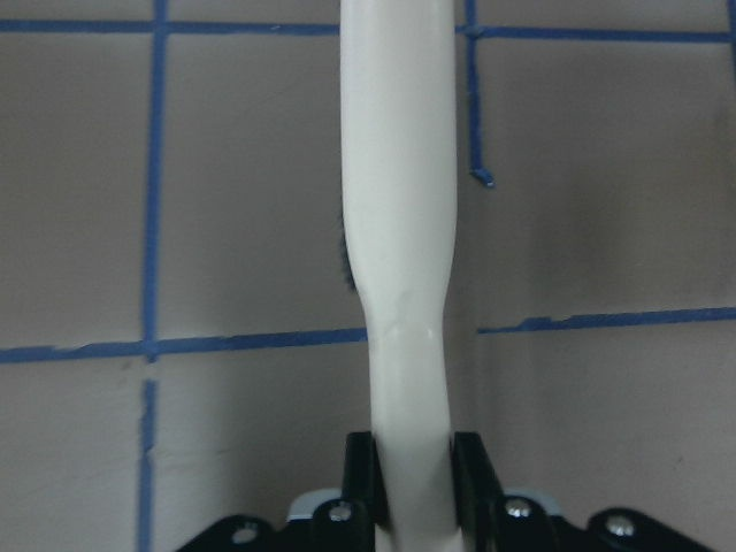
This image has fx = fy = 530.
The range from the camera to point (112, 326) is 38 cm.
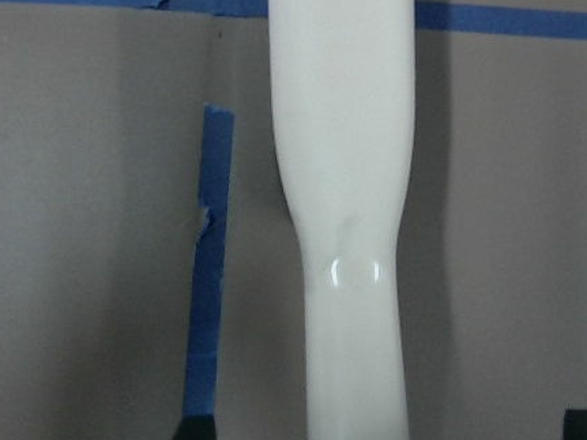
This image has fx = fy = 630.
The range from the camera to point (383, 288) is 16 cm.
